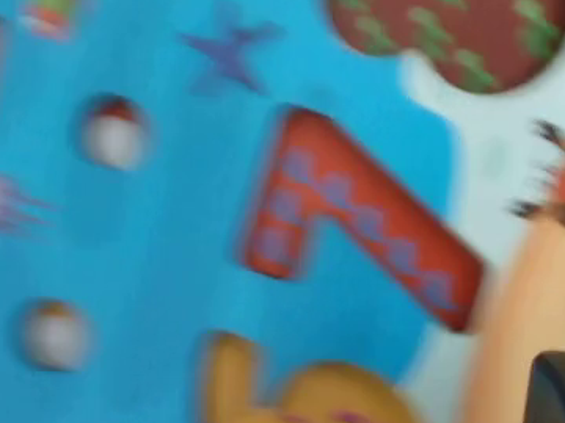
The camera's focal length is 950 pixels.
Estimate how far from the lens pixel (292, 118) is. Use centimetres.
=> I'd say 14.9 cm.
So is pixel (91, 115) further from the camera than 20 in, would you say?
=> no
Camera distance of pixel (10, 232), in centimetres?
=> 15.9 cm from the camera.
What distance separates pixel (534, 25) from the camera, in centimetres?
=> 14.0 cm or so.
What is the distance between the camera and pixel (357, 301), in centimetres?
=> Approximately 14.6 cm.
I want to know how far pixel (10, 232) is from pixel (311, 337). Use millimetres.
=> ~54 mm
